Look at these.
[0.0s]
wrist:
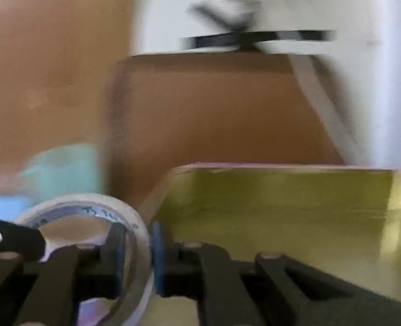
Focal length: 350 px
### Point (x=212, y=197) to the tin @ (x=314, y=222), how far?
13.8 centimeters

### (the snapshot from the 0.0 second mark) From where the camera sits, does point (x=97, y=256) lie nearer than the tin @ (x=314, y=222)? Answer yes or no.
yes

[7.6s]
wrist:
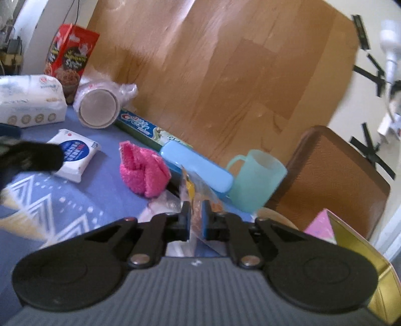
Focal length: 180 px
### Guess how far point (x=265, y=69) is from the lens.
34.3 centimeters

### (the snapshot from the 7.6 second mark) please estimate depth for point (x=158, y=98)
43.1 centimeters

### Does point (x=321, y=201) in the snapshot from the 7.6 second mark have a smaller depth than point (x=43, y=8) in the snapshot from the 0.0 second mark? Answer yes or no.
yes

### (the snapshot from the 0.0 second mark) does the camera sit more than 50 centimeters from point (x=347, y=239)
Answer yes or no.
no

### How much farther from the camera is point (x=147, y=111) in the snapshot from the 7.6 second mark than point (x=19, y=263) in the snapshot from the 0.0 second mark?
36.6 centimeters

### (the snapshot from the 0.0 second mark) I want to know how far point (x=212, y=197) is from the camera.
46.3 centimeters

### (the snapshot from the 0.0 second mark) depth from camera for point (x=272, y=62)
50.5 centimeters

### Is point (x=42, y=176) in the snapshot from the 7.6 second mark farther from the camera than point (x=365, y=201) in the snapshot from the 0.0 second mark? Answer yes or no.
no

